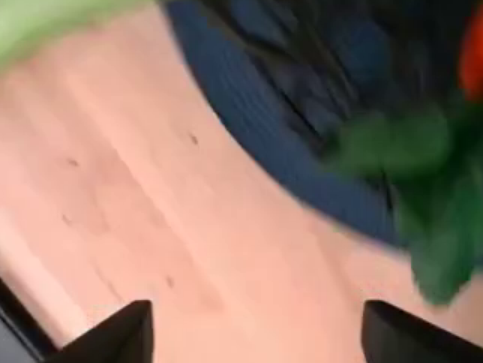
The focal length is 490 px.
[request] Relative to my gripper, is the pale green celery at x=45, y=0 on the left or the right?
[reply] It's left for the pale green celery at x=45, y=0.
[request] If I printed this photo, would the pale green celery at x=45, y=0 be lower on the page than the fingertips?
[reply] No.
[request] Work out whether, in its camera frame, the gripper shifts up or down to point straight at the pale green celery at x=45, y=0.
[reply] Go up.
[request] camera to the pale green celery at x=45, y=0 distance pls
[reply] 12.5 cm from the camera.
